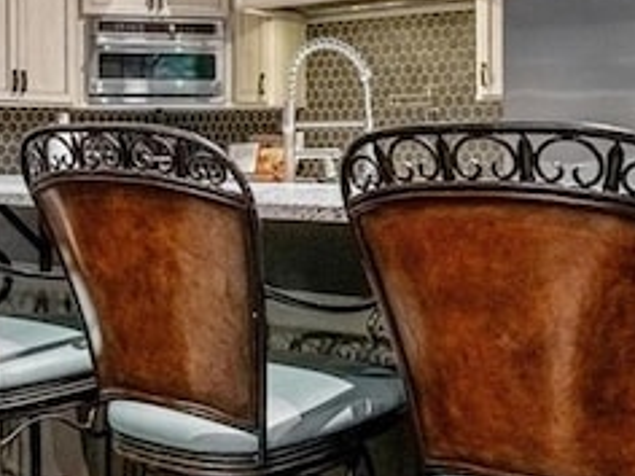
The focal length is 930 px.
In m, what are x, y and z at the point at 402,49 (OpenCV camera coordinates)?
(0.44, -0.97, 4.67)

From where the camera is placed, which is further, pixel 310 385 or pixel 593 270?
pixel 310 385

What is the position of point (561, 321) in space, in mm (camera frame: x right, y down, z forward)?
(287, 96, 1076)

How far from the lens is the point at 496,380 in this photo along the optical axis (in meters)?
1.16

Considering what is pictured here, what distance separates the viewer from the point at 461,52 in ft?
14.7

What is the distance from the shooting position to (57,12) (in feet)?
15.6

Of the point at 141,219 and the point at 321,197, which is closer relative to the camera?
the point at 141,219

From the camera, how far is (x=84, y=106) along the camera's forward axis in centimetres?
489

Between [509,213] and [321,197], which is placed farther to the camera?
[321,197]

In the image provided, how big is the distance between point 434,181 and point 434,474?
16.8 inches

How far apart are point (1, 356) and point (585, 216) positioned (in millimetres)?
1408

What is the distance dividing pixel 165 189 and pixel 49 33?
363cm

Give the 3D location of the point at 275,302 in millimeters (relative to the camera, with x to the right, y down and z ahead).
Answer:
(-87, 138, 2093)

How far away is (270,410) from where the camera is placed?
1.56m

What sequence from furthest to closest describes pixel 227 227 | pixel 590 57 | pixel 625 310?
pixel 590 57, pixel 227 227, pixel 625 310

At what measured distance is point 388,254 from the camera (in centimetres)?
119

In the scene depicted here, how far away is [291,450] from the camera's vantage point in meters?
1.52

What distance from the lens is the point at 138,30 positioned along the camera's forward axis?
484 cm

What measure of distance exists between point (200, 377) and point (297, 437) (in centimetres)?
18

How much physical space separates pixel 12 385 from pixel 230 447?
2.03 ft

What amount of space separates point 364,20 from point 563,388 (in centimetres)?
388

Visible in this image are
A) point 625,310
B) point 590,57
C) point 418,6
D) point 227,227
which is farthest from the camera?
point 418,6

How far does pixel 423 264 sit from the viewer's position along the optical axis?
1.16 meters
